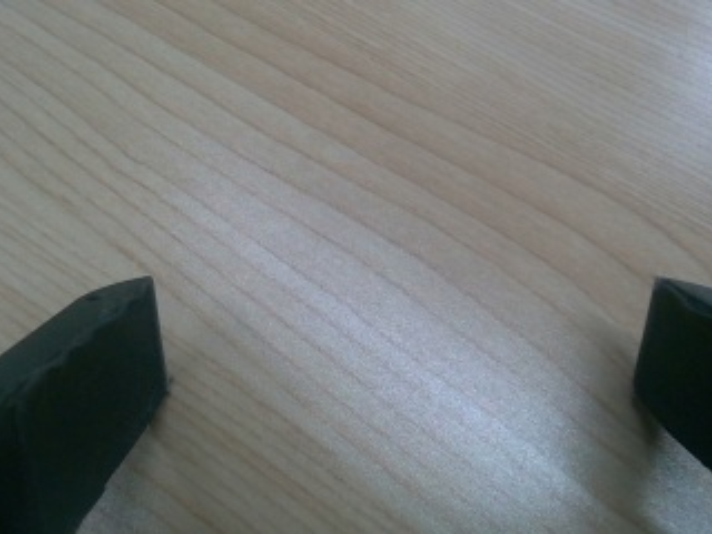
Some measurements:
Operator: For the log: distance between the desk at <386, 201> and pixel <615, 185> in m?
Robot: 0.056
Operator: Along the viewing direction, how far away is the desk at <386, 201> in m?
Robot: 0.116
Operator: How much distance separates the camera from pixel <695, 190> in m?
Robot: 0.117
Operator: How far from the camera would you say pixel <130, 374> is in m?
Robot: 0.074
